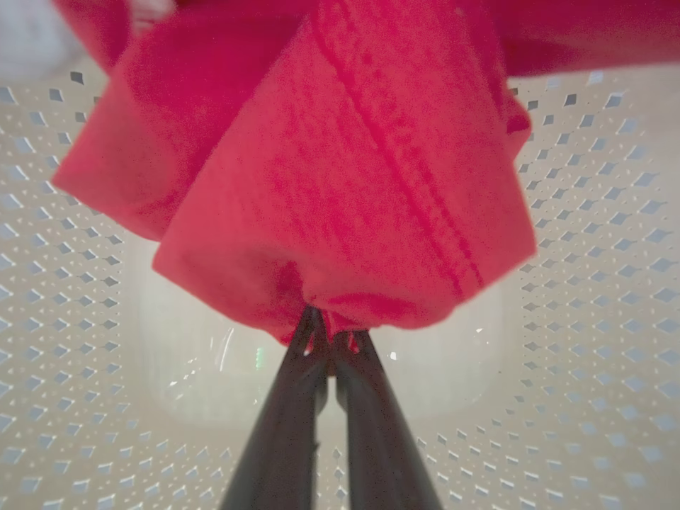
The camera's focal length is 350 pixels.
What is the depth value of the point at (13, 474)? Measure in mm.
128

Now determine: the point at (622, 185) or the point at (149, 405), which is farther from the camera?
point at (149, 405)

Is the point at (646, 123) set back farther from the camera than the point at (523, 442)?
no

